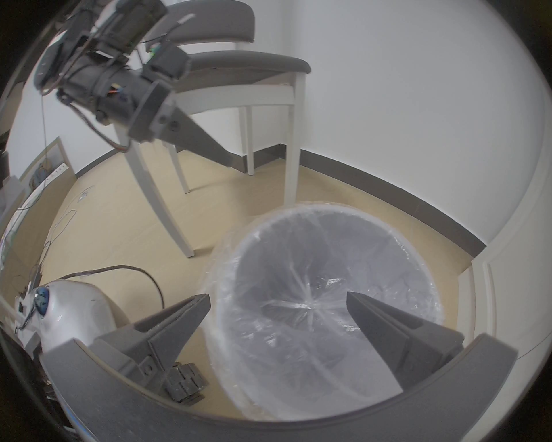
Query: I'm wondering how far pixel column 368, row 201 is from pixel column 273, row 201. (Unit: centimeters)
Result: 42.5 cm.
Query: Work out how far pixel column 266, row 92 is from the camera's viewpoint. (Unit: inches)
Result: 8.8 in.
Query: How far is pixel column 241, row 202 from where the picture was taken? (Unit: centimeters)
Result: 58.5 cm.
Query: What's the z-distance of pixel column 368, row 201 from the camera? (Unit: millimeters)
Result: 608 mm.
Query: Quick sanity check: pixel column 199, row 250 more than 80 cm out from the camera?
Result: No.
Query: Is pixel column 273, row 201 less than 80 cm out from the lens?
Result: Yes.
